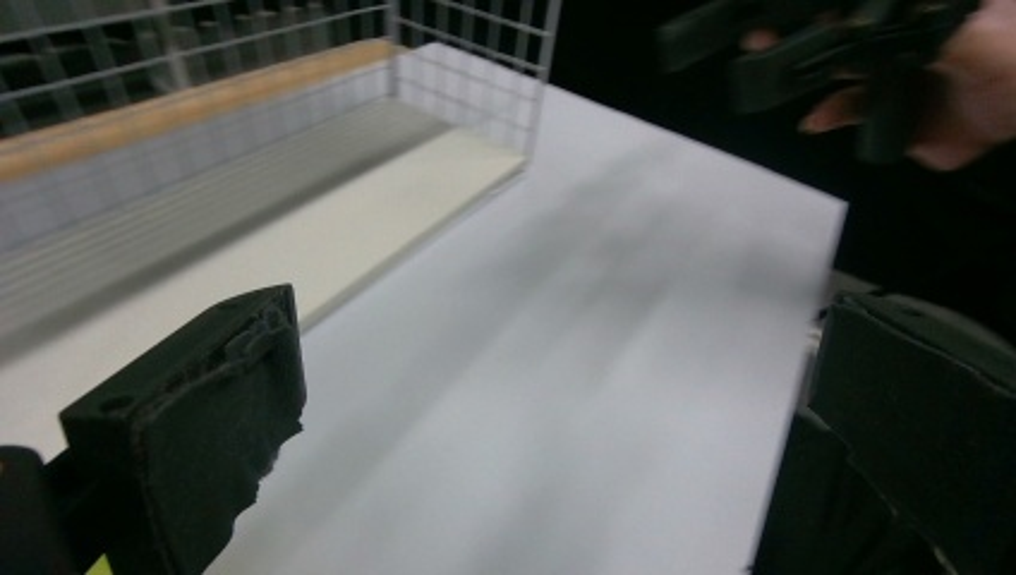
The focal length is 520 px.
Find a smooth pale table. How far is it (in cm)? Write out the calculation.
Location: (576, 396)
Edge pixels: (338, 314), (769, 481)
Span in the image = √((769 − 338)² + (481 − 314)²) = 462 px
True span ≈ 25.4 cm
Depth = focal length × true span ÷ span in the image = 520 × 25.4 ÷ 462 = 28.6 cm
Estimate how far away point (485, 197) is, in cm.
41.4
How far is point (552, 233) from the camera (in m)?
0.40
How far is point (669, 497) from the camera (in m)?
0.25
